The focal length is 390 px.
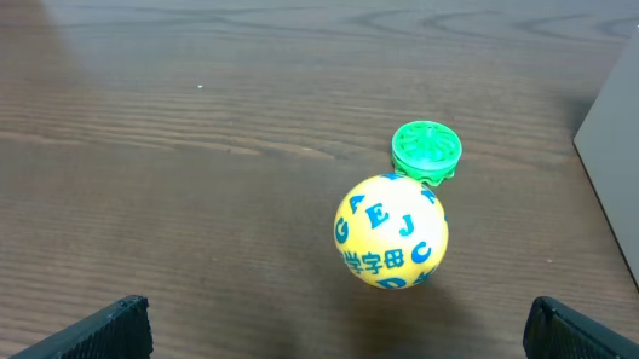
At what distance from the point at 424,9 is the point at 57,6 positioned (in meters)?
0.503

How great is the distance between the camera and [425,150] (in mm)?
288

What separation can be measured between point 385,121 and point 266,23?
23.5cm

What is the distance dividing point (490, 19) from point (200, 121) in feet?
1.202

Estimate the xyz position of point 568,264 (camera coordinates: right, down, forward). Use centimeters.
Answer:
(15.9, 5.4, 24.4)

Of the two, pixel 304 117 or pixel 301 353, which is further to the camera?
pixel 304 117

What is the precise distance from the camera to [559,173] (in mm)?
297

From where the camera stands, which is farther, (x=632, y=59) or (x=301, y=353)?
(x=632, y=59)

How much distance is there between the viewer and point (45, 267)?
0.859ft

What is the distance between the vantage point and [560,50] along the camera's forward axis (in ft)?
1.378

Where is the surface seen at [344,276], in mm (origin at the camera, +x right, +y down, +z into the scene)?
(16, 61, 246)

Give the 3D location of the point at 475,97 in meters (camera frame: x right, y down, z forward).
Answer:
(0.148, -0.078, 0.367)

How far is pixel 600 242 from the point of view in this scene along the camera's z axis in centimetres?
25.3

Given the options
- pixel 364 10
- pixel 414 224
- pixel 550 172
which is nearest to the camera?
pixel 414 224

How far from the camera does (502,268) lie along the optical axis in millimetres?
244

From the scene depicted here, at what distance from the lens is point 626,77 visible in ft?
0.834

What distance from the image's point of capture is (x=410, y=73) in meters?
0.399

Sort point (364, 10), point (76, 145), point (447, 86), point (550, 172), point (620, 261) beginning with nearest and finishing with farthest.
point (620, 261) → point (550, 172) → point (76, 145) → point (447, 86) → point (364, 10)

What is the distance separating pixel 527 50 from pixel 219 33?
1.161 ft

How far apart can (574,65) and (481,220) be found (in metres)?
0.247

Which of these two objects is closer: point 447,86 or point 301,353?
point 301,353

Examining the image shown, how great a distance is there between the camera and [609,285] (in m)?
0.232

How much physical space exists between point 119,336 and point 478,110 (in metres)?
0.343
